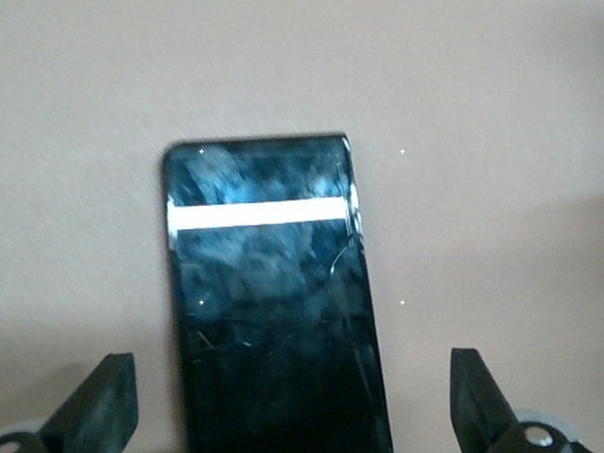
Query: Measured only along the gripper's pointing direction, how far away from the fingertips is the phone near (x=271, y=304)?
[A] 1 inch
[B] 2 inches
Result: [A]
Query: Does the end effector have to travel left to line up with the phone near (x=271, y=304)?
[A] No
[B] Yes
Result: [B]
